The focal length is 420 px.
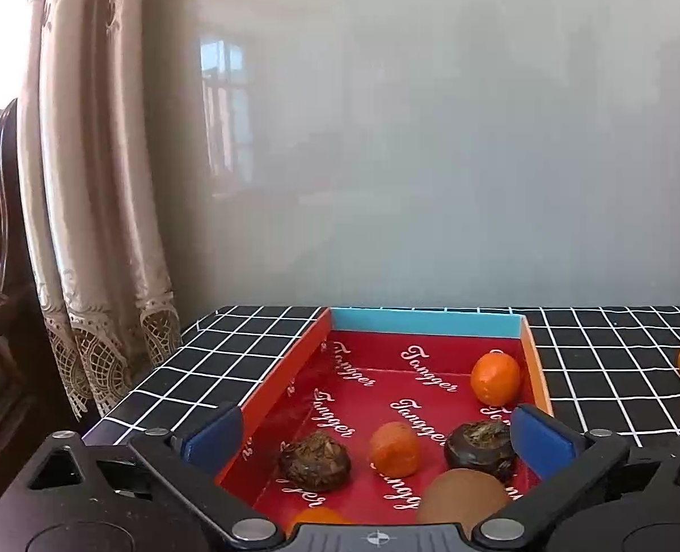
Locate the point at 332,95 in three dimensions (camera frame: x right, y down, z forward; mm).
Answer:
(-13, -225, 495)

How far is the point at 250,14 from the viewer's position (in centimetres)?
48.8

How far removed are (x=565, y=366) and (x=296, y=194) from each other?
0.379 metres

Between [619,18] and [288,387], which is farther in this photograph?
[619,18]

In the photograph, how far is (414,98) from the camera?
0.472 meters

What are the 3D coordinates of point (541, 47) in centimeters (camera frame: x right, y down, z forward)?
(23.2, -27.9, 41.2)

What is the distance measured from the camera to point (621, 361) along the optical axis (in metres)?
0.326

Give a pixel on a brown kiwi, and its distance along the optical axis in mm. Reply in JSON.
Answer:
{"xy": [460, 496], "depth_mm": 160}

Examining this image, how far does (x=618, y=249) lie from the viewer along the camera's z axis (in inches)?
17.69

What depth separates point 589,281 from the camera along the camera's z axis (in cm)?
47.0

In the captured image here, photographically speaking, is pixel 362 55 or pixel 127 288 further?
pixel 127 288

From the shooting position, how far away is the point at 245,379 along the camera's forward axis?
0.367 m

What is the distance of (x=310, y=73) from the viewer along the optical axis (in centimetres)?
49.3

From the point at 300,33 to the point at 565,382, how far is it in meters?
0.499

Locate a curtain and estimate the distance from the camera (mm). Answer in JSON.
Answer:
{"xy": [94, 169], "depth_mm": 490}

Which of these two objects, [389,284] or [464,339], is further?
[389,284]

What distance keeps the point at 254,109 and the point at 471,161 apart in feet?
0.935

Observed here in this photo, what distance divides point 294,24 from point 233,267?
34.5 cm

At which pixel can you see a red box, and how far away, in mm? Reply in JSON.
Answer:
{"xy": [277, 396], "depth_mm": 262}

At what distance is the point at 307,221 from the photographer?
548 mm
